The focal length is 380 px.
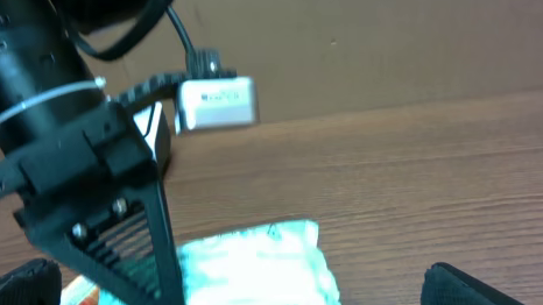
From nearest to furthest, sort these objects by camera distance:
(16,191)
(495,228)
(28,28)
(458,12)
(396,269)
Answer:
(16,191) → (28,28) → (396,269) → (495,228) → (458,12)

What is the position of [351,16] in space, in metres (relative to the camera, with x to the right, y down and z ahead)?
(0.114, -0.197, 0.550)

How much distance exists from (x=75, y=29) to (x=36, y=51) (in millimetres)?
43

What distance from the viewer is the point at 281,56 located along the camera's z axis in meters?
0.588

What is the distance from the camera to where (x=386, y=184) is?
0.432 meters

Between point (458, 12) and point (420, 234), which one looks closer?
point (420, 234)

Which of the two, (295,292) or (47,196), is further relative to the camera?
(295,292)

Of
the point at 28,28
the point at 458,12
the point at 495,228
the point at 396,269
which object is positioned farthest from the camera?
the point at 458,12

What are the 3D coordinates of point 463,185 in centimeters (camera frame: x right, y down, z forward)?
(19.8, 3.4, 40.8)

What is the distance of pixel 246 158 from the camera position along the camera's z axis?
1.774ft

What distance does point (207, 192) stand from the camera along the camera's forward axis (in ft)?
1.571

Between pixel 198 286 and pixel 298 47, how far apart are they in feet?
1.505

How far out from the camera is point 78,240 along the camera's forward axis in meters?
0.167

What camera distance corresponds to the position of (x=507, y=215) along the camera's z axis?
0.359m

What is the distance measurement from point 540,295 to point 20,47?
361mm

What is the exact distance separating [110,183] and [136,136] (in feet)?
0.088

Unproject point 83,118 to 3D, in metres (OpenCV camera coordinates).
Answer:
(-0.078, -0.014, 0.151)

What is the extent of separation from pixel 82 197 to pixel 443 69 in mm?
551

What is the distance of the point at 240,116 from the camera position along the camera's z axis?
19.5 cm

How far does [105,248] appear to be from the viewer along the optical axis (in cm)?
17.2

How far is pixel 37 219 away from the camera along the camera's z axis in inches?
6.23

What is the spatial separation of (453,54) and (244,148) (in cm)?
33.5

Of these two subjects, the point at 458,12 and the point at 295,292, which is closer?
the point at 295,292
